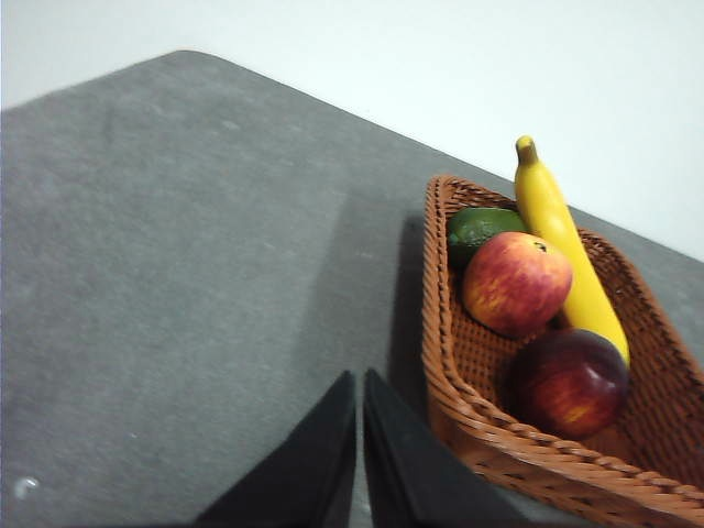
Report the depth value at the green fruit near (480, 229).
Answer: I'd estimate 39.2 centimeters.
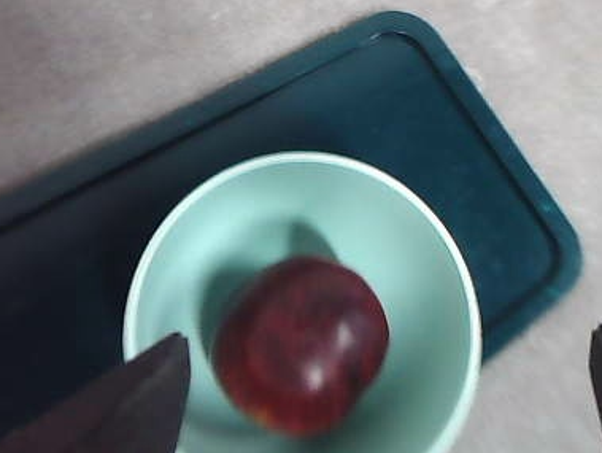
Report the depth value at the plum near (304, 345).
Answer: I'd estimate 24.8 centimeters.
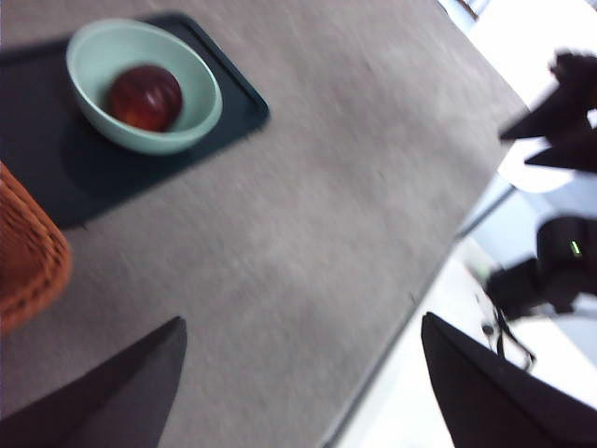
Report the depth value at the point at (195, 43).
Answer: I'd estimate 48.5 centimeters.
